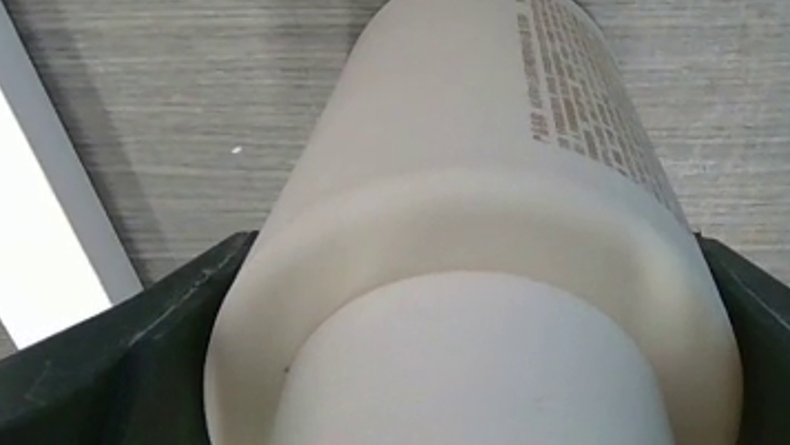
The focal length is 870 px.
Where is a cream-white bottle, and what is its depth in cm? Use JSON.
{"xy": [470, 384], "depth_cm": 8.4}
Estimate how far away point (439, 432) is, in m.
0.078
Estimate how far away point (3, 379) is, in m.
0.086
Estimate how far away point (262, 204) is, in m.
0.232
